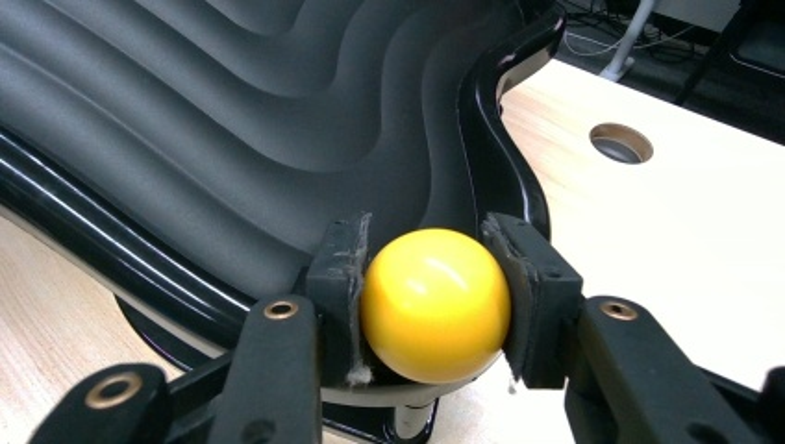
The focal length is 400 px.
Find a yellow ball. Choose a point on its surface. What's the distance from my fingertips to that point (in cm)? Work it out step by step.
Where the fingertips would meet: pixel (423, 245), depth ≈ 11.2 cm
Yellow ball: pixel (434, 300), depth ≈ 8.0 cm
Ahead = object depth − fingertip depth = 8.0 − 11.2 = -3.2 cm
Right of the fingertips ≈ 0.0 cm
Down from the fingertips ≈ 0.9 cm
Distance = √(ahead² + right² + down²) = √((-3.2)² + 0.0² + 0.9²) = 3.3 cm
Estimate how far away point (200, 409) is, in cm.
6.2
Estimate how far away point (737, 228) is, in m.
0.27
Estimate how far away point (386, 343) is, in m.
0.08
